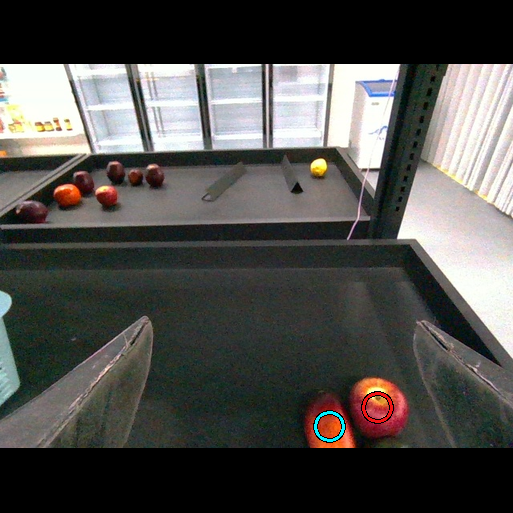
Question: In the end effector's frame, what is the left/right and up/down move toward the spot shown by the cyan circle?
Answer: right 8.8cm and down 33.5cm

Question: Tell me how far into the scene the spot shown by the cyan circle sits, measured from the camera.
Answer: about 42.2cm

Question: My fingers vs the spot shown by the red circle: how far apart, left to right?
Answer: right 15.5cm

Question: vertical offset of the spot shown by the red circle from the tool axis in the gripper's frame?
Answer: down 32.1cm

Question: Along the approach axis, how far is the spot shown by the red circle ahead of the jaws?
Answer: about 19.8cm

